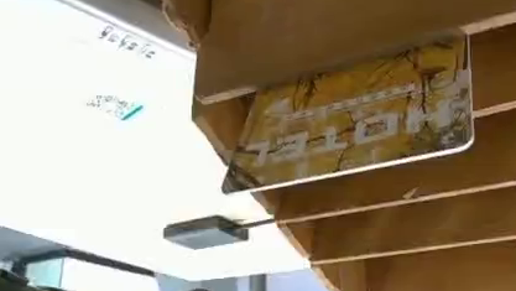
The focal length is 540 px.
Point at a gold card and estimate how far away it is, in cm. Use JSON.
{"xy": [378, 114], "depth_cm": 11.4}
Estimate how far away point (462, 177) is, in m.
0.159
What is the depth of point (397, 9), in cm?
12.9
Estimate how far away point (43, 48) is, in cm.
21.5
